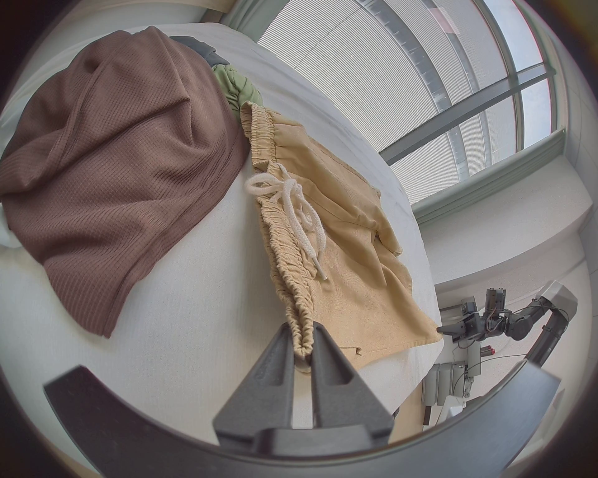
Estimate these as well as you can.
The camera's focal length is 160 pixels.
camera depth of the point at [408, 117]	96 centimetres
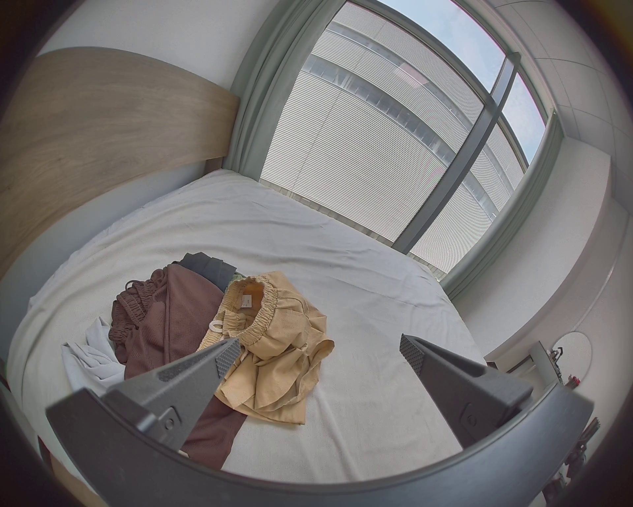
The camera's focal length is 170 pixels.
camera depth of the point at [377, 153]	110 centimetres
